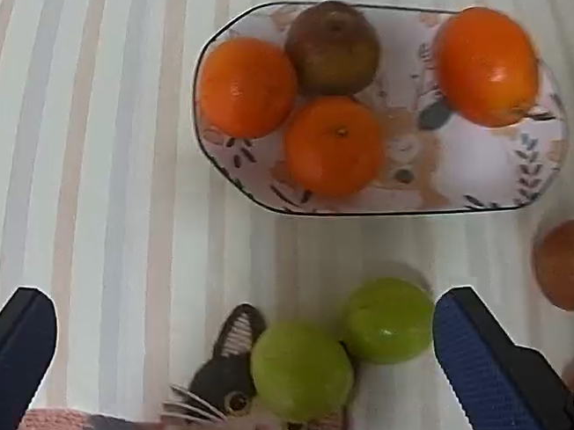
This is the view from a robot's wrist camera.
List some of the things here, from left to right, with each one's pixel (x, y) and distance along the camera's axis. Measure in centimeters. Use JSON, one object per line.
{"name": "orange fruit", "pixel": [246, 87], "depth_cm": 31.7}
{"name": "green apple", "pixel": [302, 373], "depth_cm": 27.2}
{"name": "brown pear", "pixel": [333, 48], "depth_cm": 33.0}
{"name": "orange fruit", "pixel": [334, 147], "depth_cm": 31.3}
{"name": "green apple", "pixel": [387, 319], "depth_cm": 28.5}
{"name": "white patterned tray", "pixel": [437, 160], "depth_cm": 36.3}
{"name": "orange fruit", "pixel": [487, 65], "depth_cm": 31.9}

